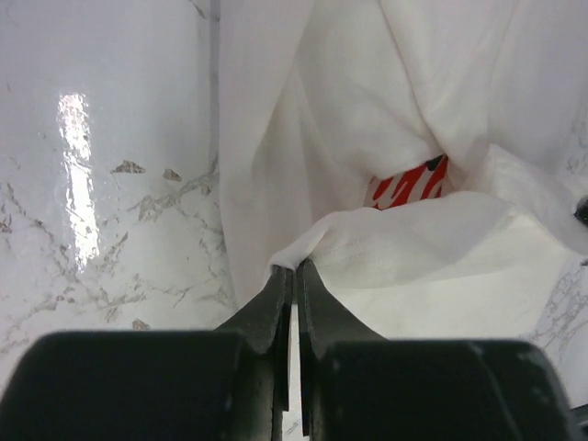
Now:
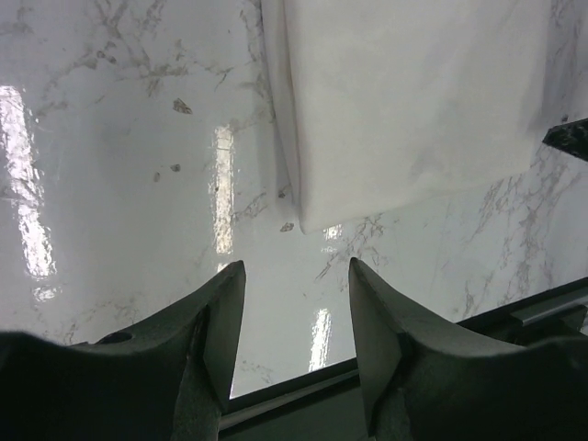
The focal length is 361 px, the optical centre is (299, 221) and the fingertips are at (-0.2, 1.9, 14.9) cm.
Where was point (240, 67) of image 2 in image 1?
[199, 285]
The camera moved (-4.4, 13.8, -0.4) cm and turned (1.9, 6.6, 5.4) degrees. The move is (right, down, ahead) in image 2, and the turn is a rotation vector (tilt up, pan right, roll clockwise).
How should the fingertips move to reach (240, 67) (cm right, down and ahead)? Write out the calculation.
Match in image 1: (199, 285)
Lens distortion: small
Without the rotation = (199, 285) rotated by (-1.9, -6.6, -5.4) degrees = (159, 312)
Disparity in y = 312 - 67 = 245 px
Pixels from centre = 312 - 221 = 91 px
Depth = (focal length * move down - pixels from centre * move ahead) / disparity = (361 * 13.8 - 91 * (-0.4)) / 245 = (4981.8 - (-36.4)) / 245 = 5018.2 / 245 = 20.5 cm
Right of the camera = (x - centre x) * depth / focal length = (240 - 299) * 20.5 / 361 = -3.4 cm
Down from the camera = (y - centre y) * depth / focal length = (67 - 221) * 20.5 / 361 = -8.7 cm
Offset = (right, down, depth) - fingertips = (-3.4, -8.7, 20.5) - (-0.2, 1.9, 14.9) = (-3.2, -10.6, 5.6) cm
Is that point where the fingertips would close? no
